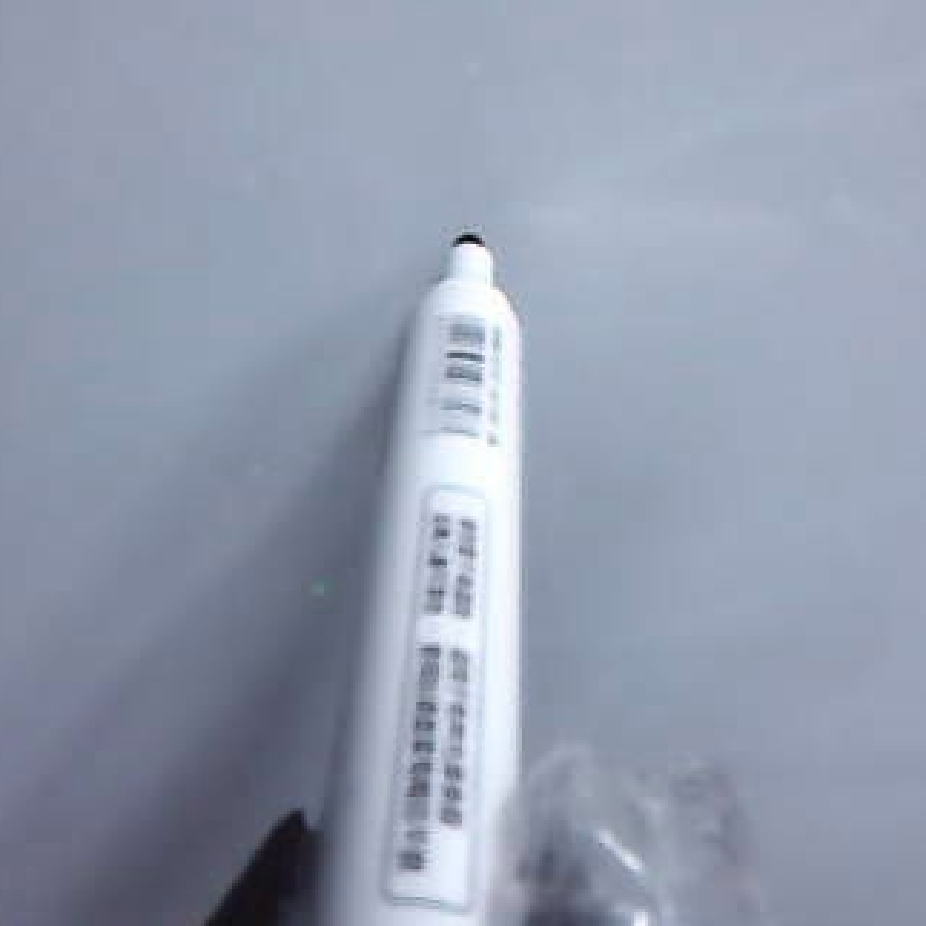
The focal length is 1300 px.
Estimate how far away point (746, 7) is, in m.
0.161
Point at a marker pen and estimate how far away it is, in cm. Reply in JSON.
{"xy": [428, 623], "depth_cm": 10.4}
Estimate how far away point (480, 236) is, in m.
0.176
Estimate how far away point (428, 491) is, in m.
0.118
